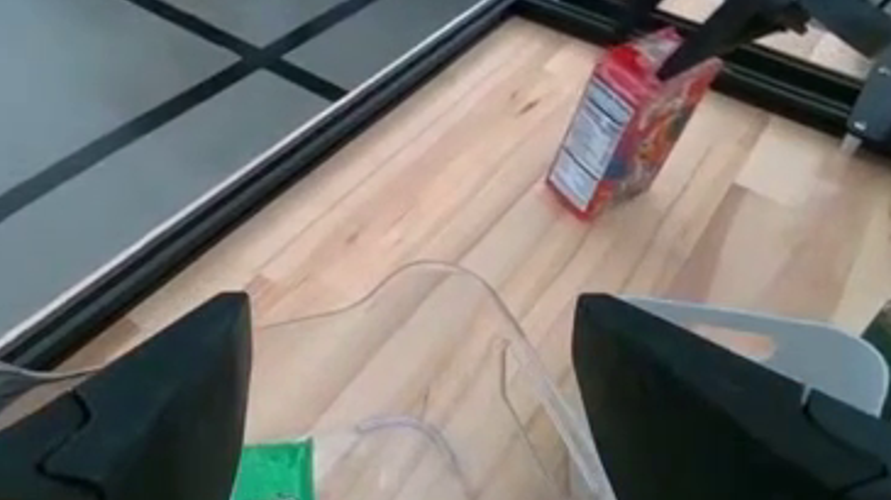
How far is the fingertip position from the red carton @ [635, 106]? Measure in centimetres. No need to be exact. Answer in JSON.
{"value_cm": 41}
